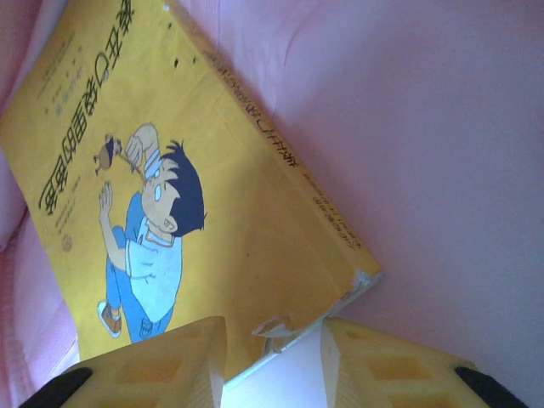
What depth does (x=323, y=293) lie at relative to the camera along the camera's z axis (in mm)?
97

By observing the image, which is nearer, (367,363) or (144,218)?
(367,363)

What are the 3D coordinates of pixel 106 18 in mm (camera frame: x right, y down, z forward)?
(-83, -95, 165)

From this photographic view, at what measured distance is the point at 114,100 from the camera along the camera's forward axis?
0.160m

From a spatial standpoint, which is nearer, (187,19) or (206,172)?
(206,172)

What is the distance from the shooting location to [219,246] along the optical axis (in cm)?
11.8

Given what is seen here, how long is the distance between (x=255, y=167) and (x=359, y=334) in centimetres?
6.2

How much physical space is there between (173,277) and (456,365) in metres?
0.098

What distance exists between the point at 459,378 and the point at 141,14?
7.04 inches

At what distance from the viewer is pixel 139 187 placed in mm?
145

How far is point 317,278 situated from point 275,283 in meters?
0.014

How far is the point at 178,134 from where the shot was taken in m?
0.134

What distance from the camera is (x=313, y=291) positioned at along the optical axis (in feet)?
0.324

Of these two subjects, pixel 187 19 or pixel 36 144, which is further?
pixel 36 144

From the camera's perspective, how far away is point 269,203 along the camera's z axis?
0.109 m

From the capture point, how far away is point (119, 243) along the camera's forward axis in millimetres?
149

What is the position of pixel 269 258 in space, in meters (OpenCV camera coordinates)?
(-0.001, 0.016, 0.107)

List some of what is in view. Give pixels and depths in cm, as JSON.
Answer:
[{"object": "yellow book", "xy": [171, 169], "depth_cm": 13.4}]
